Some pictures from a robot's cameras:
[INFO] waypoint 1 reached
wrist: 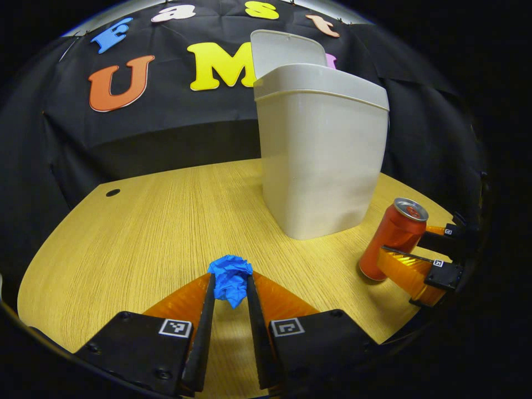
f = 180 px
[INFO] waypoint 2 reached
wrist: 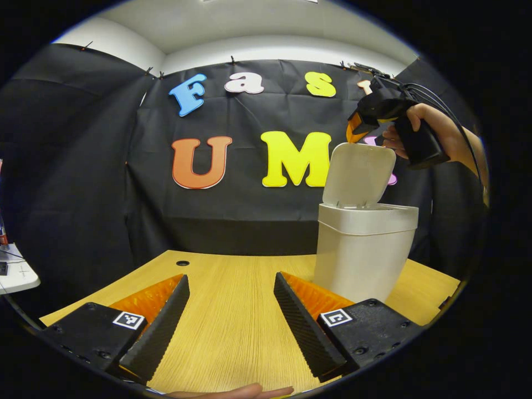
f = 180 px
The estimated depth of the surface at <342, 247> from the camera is 269 mm.
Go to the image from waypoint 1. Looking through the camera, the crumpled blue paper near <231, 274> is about 129 mm away.
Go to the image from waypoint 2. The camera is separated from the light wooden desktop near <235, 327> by 250 mm.
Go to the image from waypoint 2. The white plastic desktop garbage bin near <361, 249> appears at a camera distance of 251 mm.
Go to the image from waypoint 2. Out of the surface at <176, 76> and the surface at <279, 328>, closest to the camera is the surface at <279, 328>.
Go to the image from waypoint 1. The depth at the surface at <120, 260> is 182 mm.
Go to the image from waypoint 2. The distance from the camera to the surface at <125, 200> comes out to 621 mm.
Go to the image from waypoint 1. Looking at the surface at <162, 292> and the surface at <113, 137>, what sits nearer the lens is the surface at <162, 292>.
